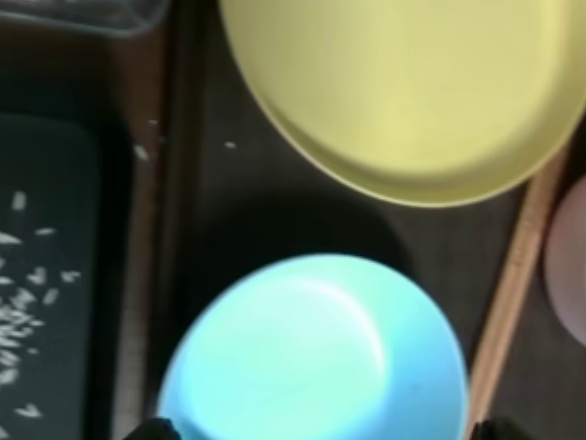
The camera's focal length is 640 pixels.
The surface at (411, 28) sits 29cm from the camera.
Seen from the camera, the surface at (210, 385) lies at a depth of 27cm.
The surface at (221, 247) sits 27cm from the camera.
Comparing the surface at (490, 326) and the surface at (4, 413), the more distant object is the surface at (490, 326).
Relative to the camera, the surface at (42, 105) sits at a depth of 25cm.
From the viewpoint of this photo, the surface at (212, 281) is 27cm away.
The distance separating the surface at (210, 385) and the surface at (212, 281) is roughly 4cm.
